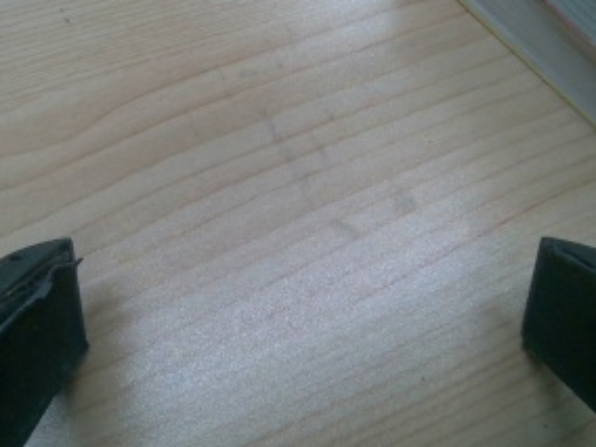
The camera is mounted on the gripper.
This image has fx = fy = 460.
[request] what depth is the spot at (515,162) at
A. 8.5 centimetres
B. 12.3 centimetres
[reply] B.
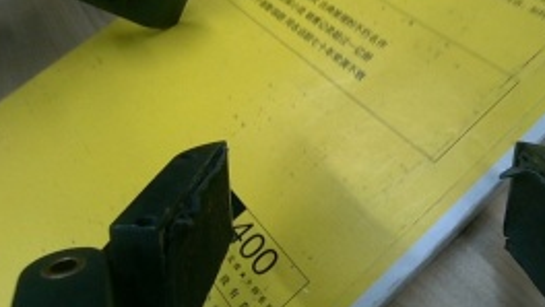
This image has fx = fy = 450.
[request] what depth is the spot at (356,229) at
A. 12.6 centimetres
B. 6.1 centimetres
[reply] A.
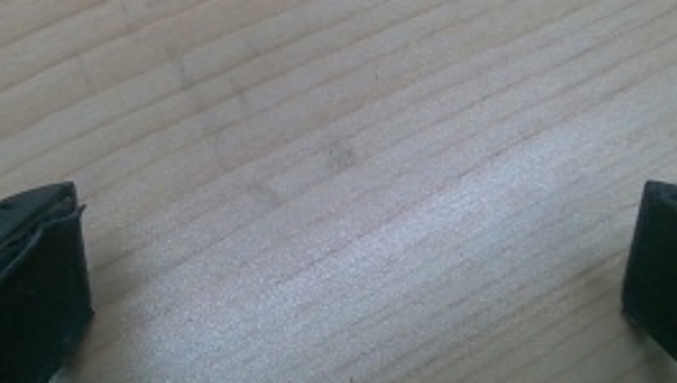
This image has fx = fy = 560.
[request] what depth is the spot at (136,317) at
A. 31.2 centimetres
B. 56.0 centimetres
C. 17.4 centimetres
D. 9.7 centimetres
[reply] D.
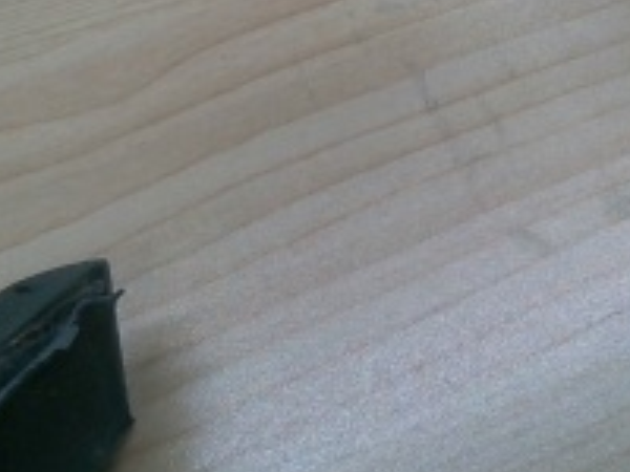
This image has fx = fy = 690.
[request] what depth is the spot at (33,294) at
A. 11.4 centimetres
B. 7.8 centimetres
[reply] B.
